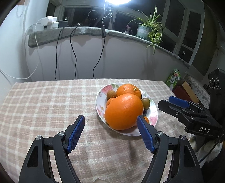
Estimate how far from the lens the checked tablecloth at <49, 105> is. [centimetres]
roughly 19.6 cm
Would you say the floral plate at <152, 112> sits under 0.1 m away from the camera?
no
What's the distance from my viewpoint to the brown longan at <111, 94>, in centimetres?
roughly 22.7 cm
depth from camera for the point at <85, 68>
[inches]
roughly 18.7 in
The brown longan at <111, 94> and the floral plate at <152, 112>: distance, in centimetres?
roughly 13.0 cm
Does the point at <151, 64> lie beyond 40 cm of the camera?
yes
